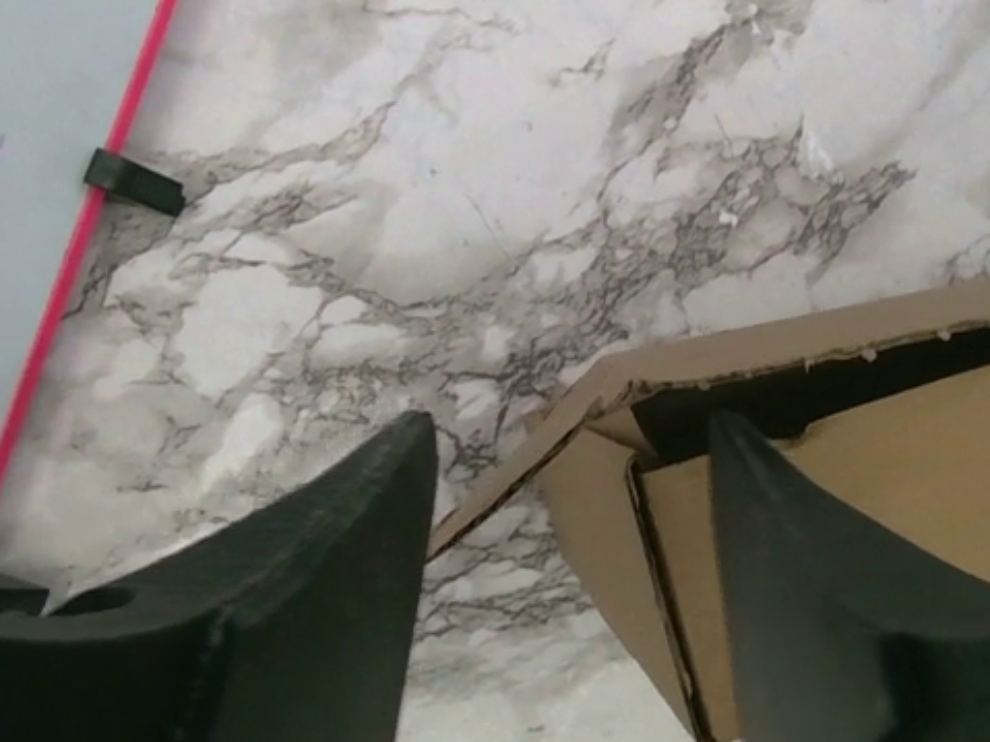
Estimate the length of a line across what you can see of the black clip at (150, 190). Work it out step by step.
Real size: about 3.7 cm
Endpoints: (89, 163), (185, 206)
Apparent size = sqrt((185 - 89)^2 + (206 - 163)^2) = 105 px
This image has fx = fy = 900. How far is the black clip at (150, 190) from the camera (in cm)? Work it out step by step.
Distance from the camera = focal length * real size / apparent size = 900 * 3.7 / 105 = 31.7 cm
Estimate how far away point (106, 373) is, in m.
0.334
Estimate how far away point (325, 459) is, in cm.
34.6
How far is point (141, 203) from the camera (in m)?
0.317
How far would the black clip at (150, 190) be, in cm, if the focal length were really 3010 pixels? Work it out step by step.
Distance from the camera = focal length * real size / apparent size = 3010 * 3.7 / 105 = 106.1 cm
